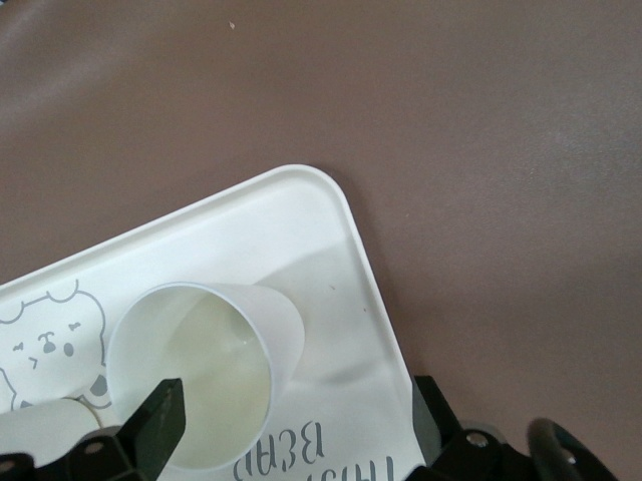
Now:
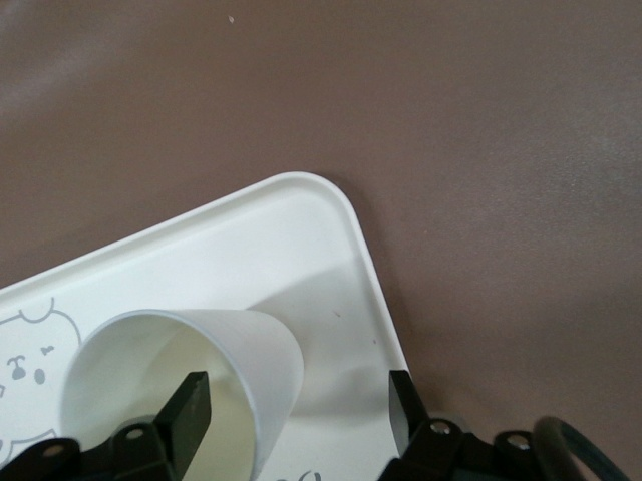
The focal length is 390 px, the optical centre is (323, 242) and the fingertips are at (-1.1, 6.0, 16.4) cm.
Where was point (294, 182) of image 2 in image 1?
[292, 174]
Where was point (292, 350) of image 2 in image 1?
[294, 318]
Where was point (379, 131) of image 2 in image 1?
[366, 127]
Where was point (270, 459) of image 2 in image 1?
[276, 411]
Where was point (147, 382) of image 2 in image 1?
[172, 349]
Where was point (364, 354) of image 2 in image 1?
[356, 321]
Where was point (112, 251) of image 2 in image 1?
[130, 237]
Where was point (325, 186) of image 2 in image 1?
[320, 177]
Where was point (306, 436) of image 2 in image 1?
[307, 392]
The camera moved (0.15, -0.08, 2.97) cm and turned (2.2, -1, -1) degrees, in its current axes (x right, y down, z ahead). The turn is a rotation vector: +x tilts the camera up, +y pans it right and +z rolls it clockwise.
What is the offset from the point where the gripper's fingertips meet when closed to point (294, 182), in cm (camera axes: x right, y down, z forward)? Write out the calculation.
Match in image 1: (292, 174)
Lens distortion: small
Corrected for the turn = (292, 174) rotated by (-2.2, 1, 1) degrees = (300, 189)
Shift in y = 189 - 182 = 7 px, too small to triangulate
Depth by eye: about 20.0 cm
Right of the camera = (x - centre x) * depth / focal length = (294 - 323) * 20.0 / 390 = -1.5 cm
Down from the camera = (y - centre y) * depth / focal length = (182 - 242) * 20.0 / 390 = -3.1 cm
Offset = (right, down, depth) - fingertips = (-1.5, -3.1, 20.0) - (-1.1, 6.0, 16.4) = (-0.4, -9.1, 3.6) cm
Between the fingers? no
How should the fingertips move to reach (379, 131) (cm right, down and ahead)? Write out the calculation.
Match in image 1: (366, 127)
Lens distortion: small
Corrected for the turn = (366, 127) rotated by (-2.2, 1, 1) degrees = (374, 144)
Shift in y = 144 - 131 = 13 px
Pixels from centre = 144 - 242 = -98 px
Depth = (focal length * move down - pixels from centre * move ahead) / shift = (390 * (-0.08) - (-98) * 2.97) / 13 = (-31.2 - (-291.06)) / 13 = 259.86 / 13 = 20.0 cm
Right of the camera = (x - centre x) * depth / focal length = (379 - 323) * 20.0 / 390 = 2.9 cm
Down from the camera = (y - centre y) * depth / focal length = (131 - 242) * 20.0 / 390 = -5.7 cm
Offset = (right, down, depth) - fingertips = (2.9, -5.7, 20.0) - (-1.1, 6.0, 16.4) = (4.0, -11.7, 3.6) cm
Between the fingers? no
